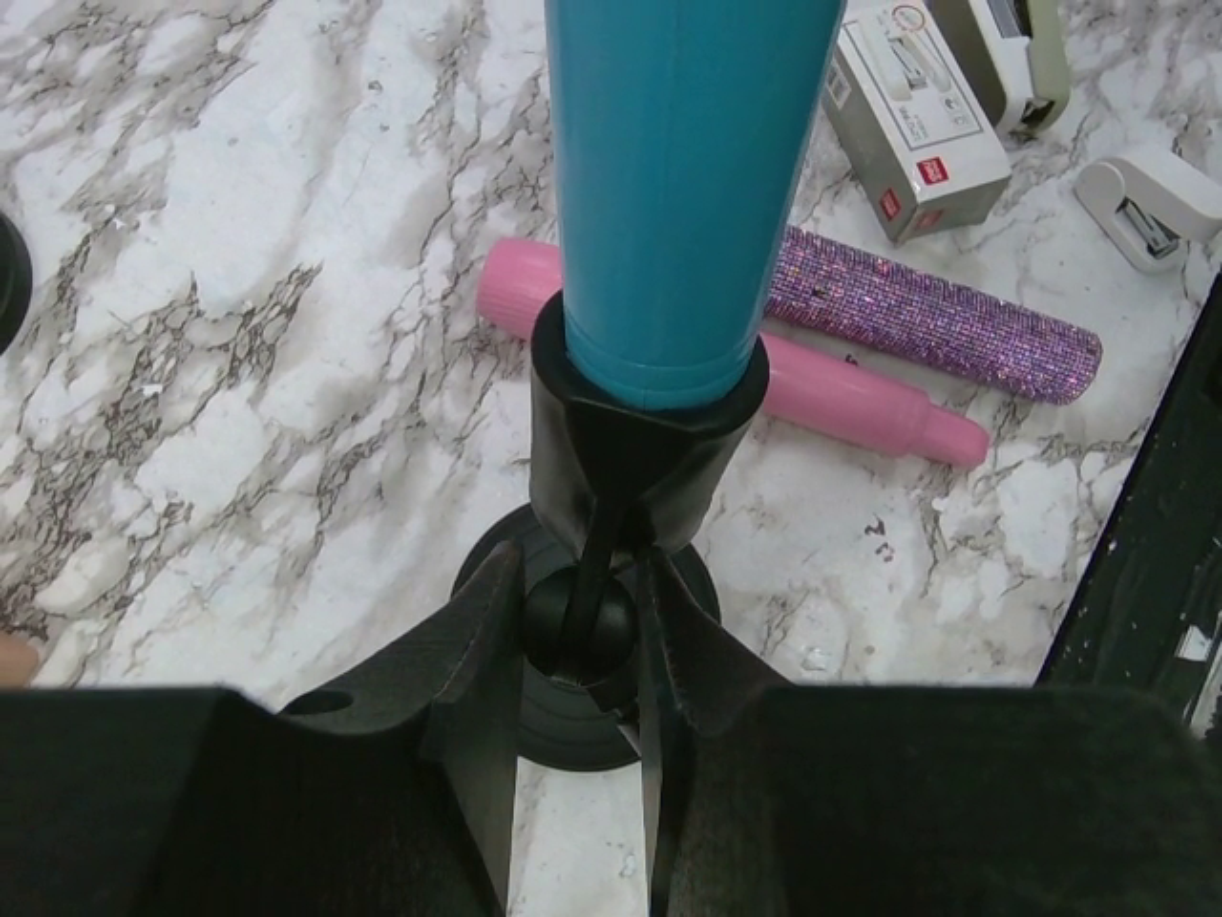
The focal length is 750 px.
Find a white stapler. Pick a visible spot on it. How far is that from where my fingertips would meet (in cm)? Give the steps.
Where the fingertips would meet: pixel (583, 562), depth ≈ 14.9 cm
White stapler: pixel (1146, 201), depth ≈ 36.4 cm
Forward = object depth - fingertip depth = 36.4 - 14.9 = 21.5 cm
Right of the fingertips ≈ 26.7 cm
Down from the fingertips ≈ -15.0 cm
Straight-line distance = √(forward² + right² + down²) = √(21.5² + 26.7² + (-15.0)²) = 37.4 cm
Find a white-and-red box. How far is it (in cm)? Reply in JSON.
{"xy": [917, 115], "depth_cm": 35.7}
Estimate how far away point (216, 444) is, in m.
0.326
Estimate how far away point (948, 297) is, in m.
0.332
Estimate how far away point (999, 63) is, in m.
0.378
